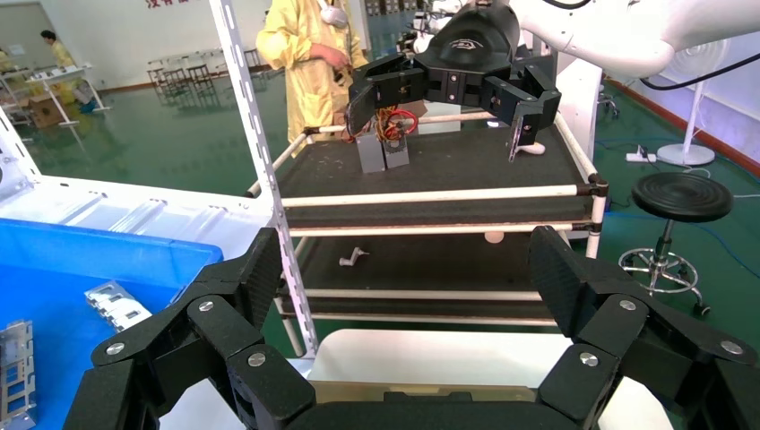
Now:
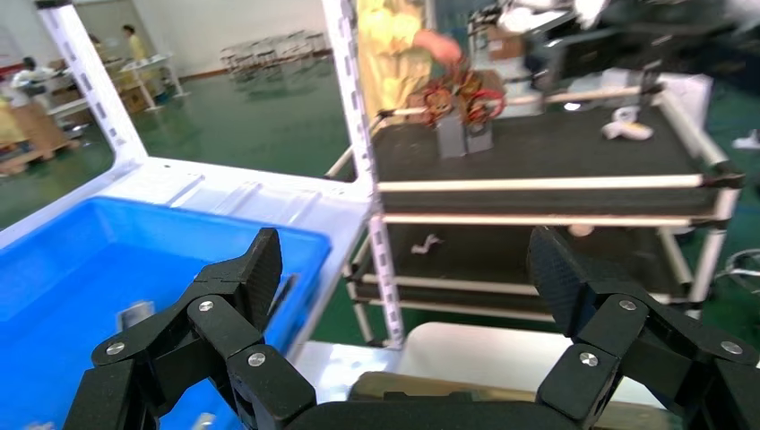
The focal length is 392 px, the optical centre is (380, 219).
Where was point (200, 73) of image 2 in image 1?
[124, 85]
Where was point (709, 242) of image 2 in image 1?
[590, 243]
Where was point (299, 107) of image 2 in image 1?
[232, 123]
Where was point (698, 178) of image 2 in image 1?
[577, 188]
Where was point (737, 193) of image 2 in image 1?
[605, 199]
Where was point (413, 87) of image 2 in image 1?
[333, 105]
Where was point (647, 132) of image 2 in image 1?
[542, 147]
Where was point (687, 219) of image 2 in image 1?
[570, 224]
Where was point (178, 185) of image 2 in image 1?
[76, 204]
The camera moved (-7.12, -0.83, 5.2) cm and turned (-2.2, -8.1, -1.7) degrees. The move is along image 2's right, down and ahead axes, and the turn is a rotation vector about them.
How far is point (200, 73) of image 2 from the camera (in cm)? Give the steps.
Same point in image 1: (124, 85)
Lens distortion: small
With the camera's turn undone = (124, 85) rotated by (2.2, 8.1, 1.7) degrees = (198, 73)
Parallax in x = 198 - 200 = -2 px, too small to triangulate
Depth: about 605.4 cm
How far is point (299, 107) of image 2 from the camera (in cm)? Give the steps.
Same point in image 1: (232, 123)
Lens distortion: small
With the camera's turn undone = (232, 123) rotated by (2.2, 8.1, 1.7) degrees = (294, 108)
Parallax in x = 294 - 299 = -5 px, too small to triangulate
Depth: about 460.0 cm
